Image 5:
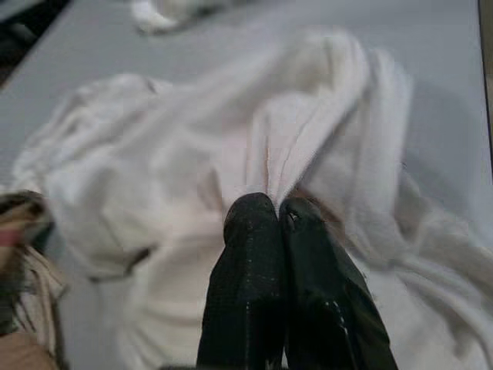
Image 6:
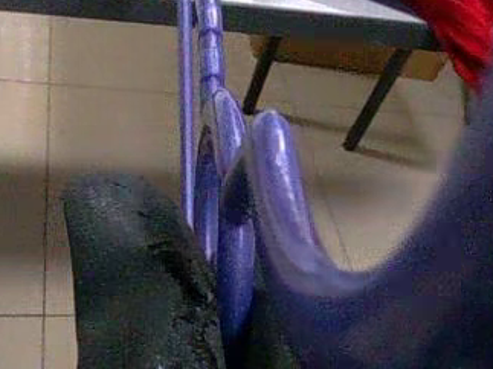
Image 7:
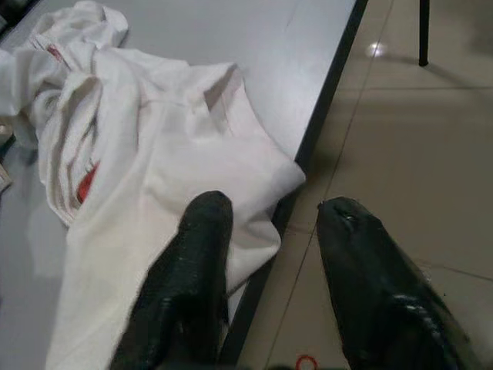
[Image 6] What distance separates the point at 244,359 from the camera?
7.1 centimetres
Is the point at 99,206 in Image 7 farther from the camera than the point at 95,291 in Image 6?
yes
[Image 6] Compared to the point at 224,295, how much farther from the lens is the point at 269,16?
23.0 centimetres
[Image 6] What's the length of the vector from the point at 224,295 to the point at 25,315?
92.1 centimetres
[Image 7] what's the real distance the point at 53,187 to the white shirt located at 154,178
11.3 centimetres
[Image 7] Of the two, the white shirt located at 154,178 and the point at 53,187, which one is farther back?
the point at 53,187
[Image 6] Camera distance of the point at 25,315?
91.3 centimetres
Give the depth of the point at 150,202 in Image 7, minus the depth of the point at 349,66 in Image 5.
2.7 centimetres
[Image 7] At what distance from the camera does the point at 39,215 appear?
25.1 centimetres
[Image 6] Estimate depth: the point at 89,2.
28.0 centimetres
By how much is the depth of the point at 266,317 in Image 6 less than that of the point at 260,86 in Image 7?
14.1 centimetres
